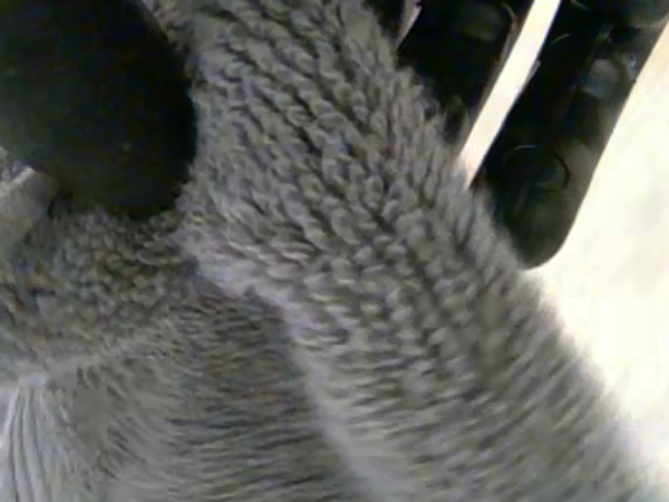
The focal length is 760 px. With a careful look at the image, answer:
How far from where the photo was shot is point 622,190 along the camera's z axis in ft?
2.34

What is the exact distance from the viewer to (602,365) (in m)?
0.69

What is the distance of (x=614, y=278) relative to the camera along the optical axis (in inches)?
27.64

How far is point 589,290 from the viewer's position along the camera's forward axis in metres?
0.72

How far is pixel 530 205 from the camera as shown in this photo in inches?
4.54

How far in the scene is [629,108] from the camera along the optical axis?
72.1 centimetres
